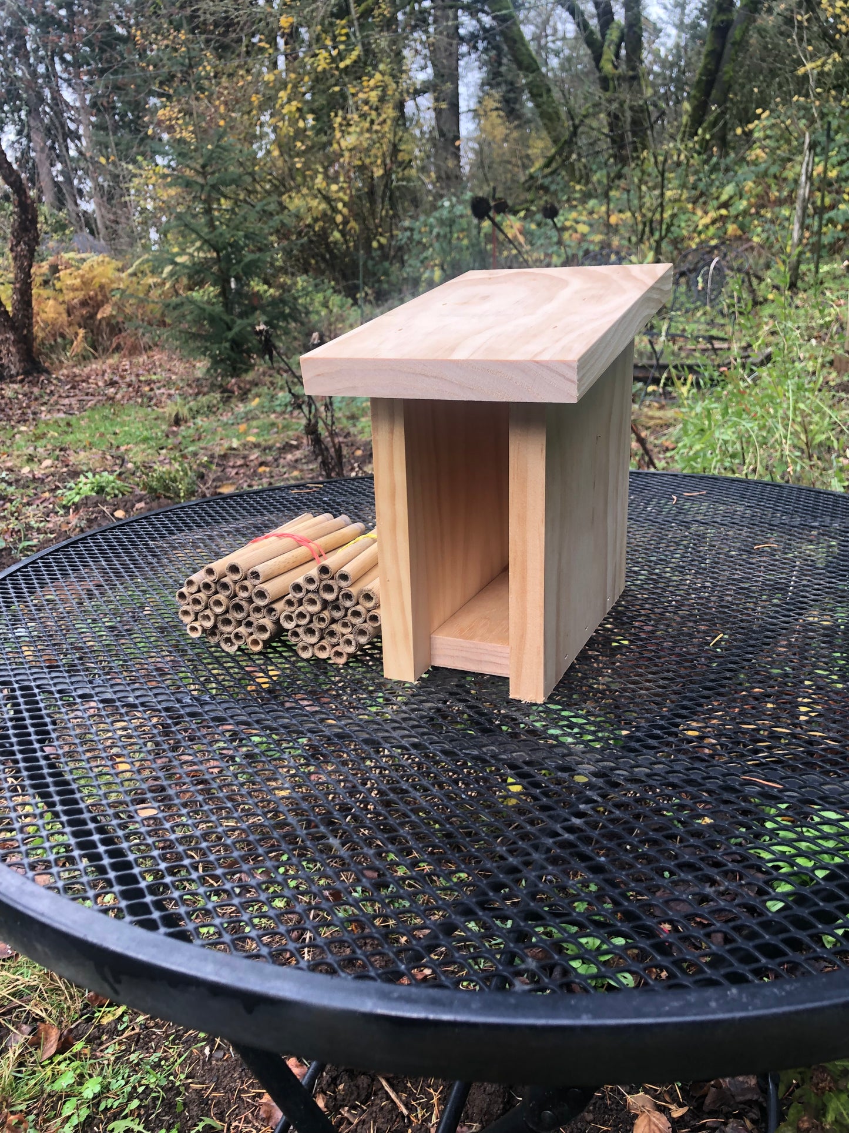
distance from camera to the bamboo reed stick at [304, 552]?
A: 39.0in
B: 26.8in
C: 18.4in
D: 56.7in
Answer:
B: 26.8in
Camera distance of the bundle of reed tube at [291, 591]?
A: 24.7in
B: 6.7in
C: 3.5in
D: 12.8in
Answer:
A: 24.7in
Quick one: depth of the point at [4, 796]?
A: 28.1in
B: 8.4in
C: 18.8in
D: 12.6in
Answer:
C: 18.8in
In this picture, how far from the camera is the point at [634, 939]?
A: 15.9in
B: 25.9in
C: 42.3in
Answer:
A: 15.9in
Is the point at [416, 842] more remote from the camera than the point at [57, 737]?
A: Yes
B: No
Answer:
B: No
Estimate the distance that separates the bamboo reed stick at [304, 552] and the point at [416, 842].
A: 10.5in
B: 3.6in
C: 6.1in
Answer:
A: 10.5in
